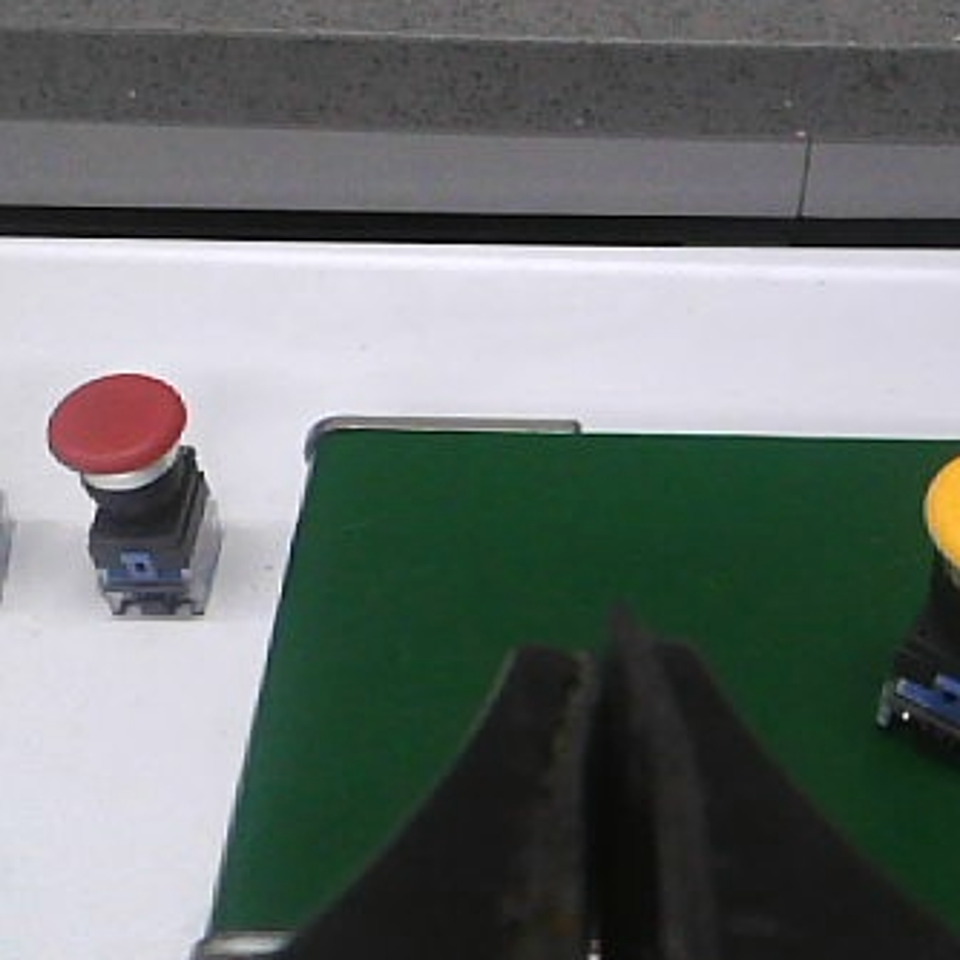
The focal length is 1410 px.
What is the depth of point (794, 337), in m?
0.536
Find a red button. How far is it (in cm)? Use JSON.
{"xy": [119, 421], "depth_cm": 40.3}
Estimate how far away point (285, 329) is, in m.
0.537
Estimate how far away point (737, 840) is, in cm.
8.4
